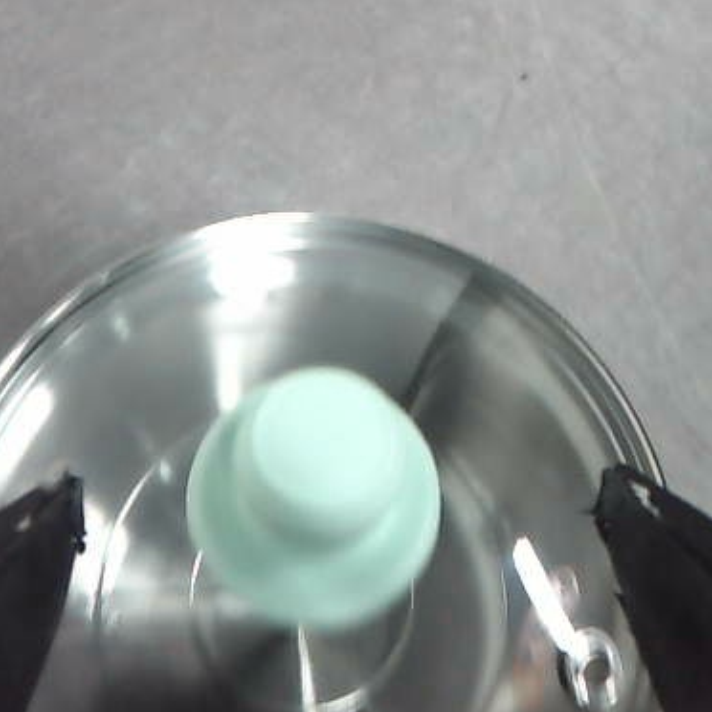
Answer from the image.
Measured side to side, is the knob at pixel <312, 487> larger than 10 centimeters? Return a boolean. -> false
How far from the camera would you say the lid at pixel <138, 383> is? -> about 21.6 centimeters
What's the straight distance from the knob at pixel <312, 487> over to the lid at pixel <138, 383>? -> about 8.1 centimeters
